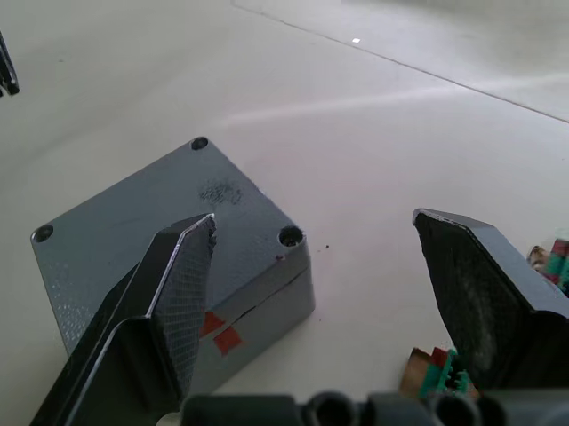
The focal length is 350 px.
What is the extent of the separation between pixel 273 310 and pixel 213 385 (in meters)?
0.042

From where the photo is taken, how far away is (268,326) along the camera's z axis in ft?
0.450

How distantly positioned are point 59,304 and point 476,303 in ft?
0.396

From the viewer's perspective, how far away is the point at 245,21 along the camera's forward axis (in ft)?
1.105

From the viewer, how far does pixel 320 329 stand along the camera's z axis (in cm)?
15.4

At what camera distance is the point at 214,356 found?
0.124 metres

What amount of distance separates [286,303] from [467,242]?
0.257ft

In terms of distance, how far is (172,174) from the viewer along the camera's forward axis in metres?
0.140

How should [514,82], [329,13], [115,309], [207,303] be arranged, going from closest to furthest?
[115,309] < [207,303] < [514,82] < [329,13]

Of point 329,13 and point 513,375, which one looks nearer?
point 513,375

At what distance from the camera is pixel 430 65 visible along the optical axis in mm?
265

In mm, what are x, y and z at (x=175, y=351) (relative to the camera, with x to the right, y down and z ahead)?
(-21, 27, 66)

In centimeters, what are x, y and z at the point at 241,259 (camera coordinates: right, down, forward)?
(-1.4, 1.6, 11.3)

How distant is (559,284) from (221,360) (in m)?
0.139

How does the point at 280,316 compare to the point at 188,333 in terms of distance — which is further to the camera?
the point at 280,316

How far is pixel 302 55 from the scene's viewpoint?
29.2cm

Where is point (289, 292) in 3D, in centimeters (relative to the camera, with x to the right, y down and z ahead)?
(0.2, 3.1, 13.1)

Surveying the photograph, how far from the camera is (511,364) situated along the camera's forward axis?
0.062 meters

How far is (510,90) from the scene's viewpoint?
0.236 metres

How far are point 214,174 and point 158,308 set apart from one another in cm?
8.2

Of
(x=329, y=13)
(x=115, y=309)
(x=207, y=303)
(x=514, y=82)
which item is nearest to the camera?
(x=115, y=309)

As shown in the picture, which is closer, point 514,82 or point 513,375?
point 513,375
